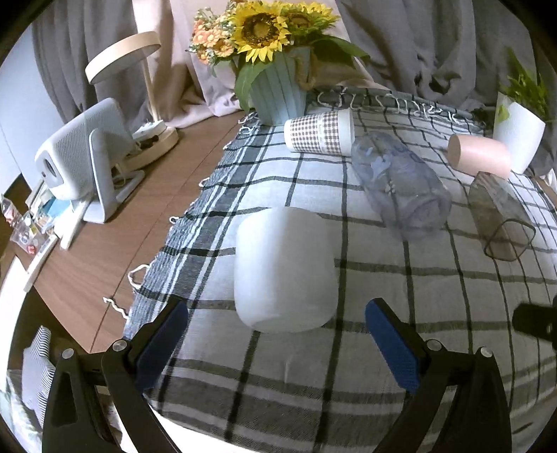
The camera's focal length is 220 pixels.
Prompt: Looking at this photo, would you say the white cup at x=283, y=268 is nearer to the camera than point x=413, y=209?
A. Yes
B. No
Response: A.

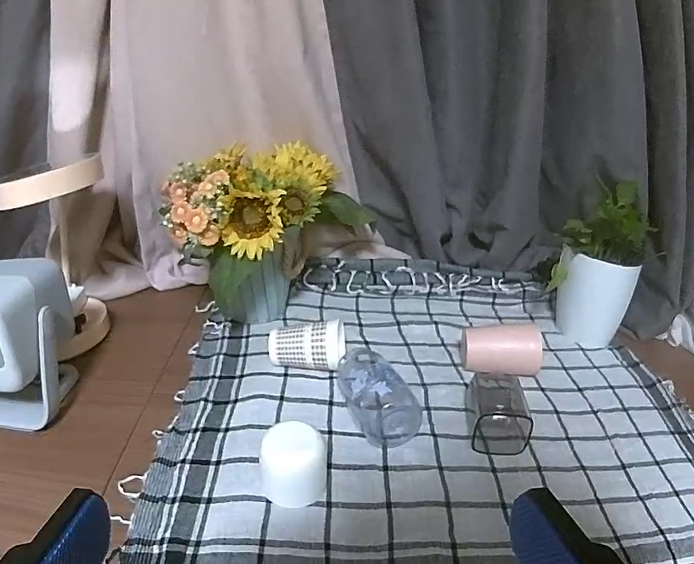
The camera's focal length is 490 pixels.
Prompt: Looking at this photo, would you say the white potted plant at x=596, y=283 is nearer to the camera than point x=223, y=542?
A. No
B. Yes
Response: A.

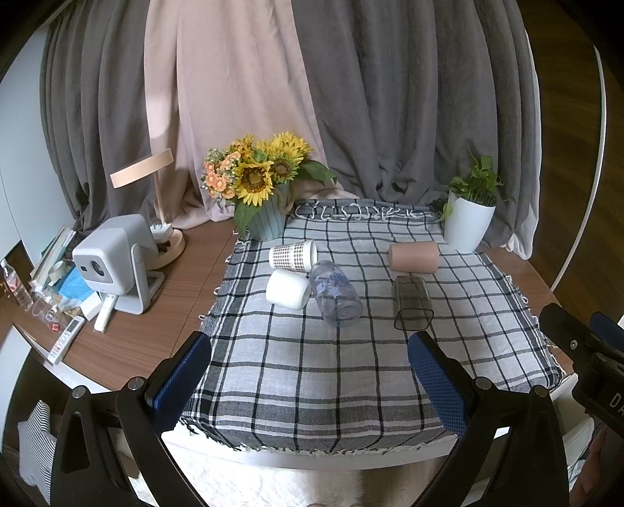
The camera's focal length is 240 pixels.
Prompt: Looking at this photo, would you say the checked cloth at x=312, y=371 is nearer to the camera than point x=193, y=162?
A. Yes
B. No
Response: A.

